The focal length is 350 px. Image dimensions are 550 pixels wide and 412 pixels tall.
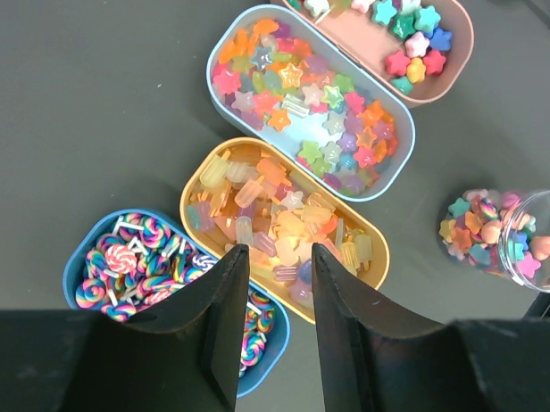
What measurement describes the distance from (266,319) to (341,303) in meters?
0.253

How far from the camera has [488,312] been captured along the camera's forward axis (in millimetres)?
383

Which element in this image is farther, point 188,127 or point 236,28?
point 188,127

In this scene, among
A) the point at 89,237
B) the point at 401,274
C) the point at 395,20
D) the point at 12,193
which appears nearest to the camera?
the point at 89,237

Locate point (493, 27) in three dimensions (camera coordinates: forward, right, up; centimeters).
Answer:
(36.4, 23.0, 18.9)

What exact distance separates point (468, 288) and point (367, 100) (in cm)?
23.2

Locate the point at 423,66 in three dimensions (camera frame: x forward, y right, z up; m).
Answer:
(0.334, 0.144, 0.135)

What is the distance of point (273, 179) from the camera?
1.022ft

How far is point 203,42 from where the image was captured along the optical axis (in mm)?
319

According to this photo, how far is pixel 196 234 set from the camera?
294mm

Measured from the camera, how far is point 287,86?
0.314 m

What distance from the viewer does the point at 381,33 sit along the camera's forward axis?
0.338m

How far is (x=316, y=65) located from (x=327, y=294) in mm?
272

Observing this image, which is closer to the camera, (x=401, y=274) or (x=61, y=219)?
(x=61, y=219)

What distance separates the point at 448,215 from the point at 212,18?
306mm

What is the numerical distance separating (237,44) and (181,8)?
0.069m

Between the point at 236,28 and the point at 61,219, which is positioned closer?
the point at 236,28

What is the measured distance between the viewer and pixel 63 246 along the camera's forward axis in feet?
1.018

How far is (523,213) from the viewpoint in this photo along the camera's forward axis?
1.010ft

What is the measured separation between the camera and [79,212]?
12.24 inches

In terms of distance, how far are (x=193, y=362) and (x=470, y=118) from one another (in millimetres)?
398

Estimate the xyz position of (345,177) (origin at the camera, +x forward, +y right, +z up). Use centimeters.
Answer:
(33.1, 6.6, 2.7)

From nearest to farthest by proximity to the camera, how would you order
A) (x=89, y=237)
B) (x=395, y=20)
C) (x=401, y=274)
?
1. (x=89, y=237)
2. (x=395, y=20)
3. (x=401, y=274)
